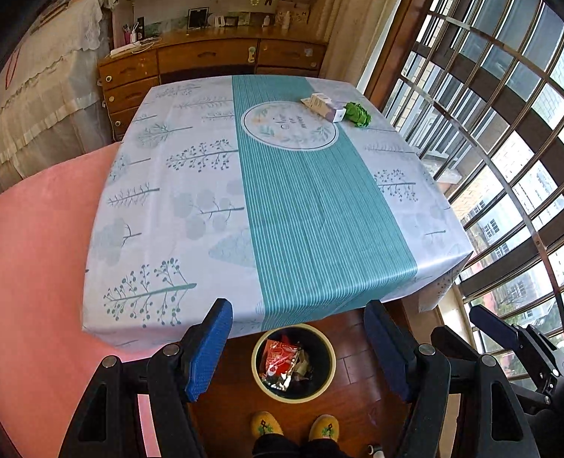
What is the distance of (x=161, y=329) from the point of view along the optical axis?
23.2 cm

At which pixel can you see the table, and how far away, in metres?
[198,199], 0.322 metres

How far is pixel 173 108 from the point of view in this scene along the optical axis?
0.47 meters

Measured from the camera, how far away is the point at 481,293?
55.1 cm

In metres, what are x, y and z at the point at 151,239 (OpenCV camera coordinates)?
(-0.176, 0.011, 0.277)

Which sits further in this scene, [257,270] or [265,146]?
[265,146]

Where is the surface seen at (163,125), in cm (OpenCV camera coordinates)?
(-25.9, -22.8, 42.3)

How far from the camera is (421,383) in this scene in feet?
0.17

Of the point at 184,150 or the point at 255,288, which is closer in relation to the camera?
the point at 255,288

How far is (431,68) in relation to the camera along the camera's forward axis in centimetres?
63.9

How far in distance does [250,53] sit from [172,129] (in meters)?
0.85

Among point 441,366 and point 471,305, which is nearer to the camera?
point 441,366

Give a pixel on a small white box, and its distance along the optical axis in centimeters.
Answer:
[326, 106], 47.6 centimeters

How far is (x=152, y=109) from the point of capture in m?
0.46

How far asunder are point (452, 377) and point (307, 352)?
2.428 ft

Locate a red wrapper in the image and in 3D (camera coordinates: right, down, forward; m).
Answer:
[282, 362], at (-0.002, 0.414, 0.636)

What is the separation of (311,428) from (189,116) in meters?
1.06

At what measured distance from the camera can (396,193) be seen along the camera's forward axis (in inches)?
15.19

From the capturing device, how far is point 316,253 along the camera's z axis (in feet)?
0.97

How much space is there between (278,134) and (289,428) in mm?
939
